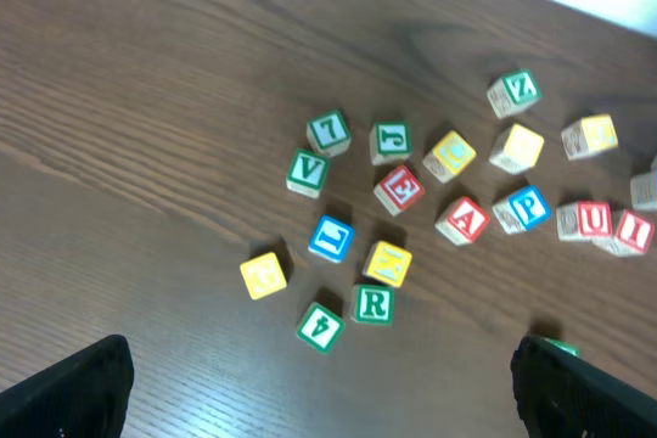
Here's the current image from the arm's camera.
For the yellow-faced cube at [260, 269], the stationary target, which direction must the yellow cube at [387, 263] be moved horizontally in the image?
left
With the yellow-faced cube at [260, 269] as the fixed target, is the green-framed cube at [307, 177] moved down or up in the image?
down
To reach the yellow cube at [387, 263], which vertical direction in the picture must the green-framed cube at [307, 177] travel?
down
